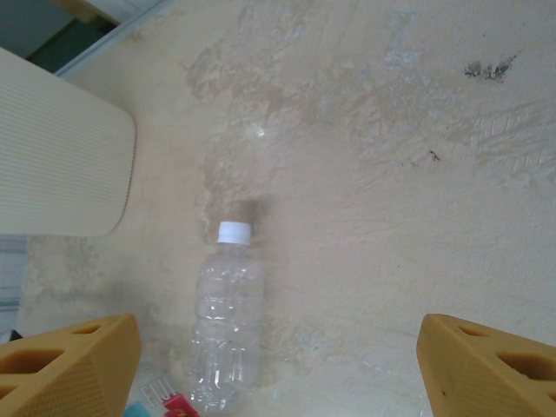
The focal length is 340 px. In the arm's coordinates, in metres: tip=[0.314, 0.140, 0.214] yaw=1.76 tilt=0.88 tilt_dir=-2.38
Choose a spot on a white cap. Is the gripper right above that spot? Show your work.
White cap: at (234, 232)
Going straight down, the gripper lands at: (426, 303)
Gap right in the picture ~ -0.152 m
Gap up in the picture ~ 0.063 m
Picture right, in the arm's axes = (cos(yaw), sin(yaw)) = (cos(1.76), sin(1.76)) = (-0.188, 0.982)
Picture up, in the arm's axes = (-sin(yaw), cos(yaw)) = (-0.982, -0.188)
Move = gap right * picture right + gap up * picture up = -0.152 * (-0.188, 0.982) + 0.063 * (-0.982, -0.188) = (-0.033, -0.161) m
Goal = tip + move = (0.314, 0.140) + (-0.033, -0.161) = (0.281, -0.021) m
Length of the move = sqrt((-0.033)**2 + (-0.161)**2) = 0.164 m
Lined up (within 0.02 m)? 0.164 >= 0.02, so no
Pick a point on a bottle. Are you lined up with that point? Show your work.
Bottle: at (230, 286)
Going straight down, the gripper lands at: (426, 303)
Gap right in the picture ~ -0.151 m
Gap up in the picture ~ 0.014 m
Picture right, in the arm's axes = (cos(yaw), sin(yaw)) = (cos(1.76), sin(1.76)) = (-0.188, 0.982)
Picture up, in the arm's axes = (-sin(yaw), cos(yaw)) = (-0.982, -0.188)
Move = gap right * picture right + gap up * picture up = -0.151 * (-0.188, 0.982) + 0.014 * (-0.982, -0.188) = (0.015, -0.151) m
Goal = tip + move = (0.314, 0.140) + (0.015, -0.151) = (0.329, -0.011) m
Length of the move = sqrt(0.015**2 + (-0.151)**2) = 0.152 m
Lined up (within 0.02 m)? 0.152 >= 0.02, so no
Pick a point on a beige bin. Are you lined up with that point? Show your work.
Beige bin: at (68, 142)
Going straight down, the gripper lands at: (426, 303)
Gap right in the picture ~ -0.378 m
Gap up in the picture ~ 0.186 m
Picture right, in the arm's axes = (cos(yaw), sin(yaw)) = (cos(1.76), sin(1.76)) = (-0.188, 0.982)
Picture up, in the arm's axes = (-sin(yaw), cos(yaw)) = (-0.982, -0.188)
Move = gap right * picture right + gap up * picture up = -0.378 * (-0.188, 0.982) + 0.186 * (-0.982, -0.188) = (-0.112, -0.406) m
Goal = tip + move = (0.314, 0.140) + (-0.112, -0.406) = (0.202, -0.266) m
Length of the move = sqrt((-0.112)**2 + (-0.406)**2) = 0.421 m
Lined up (within 0.02 m)? 0.421 >= 0.02, so no
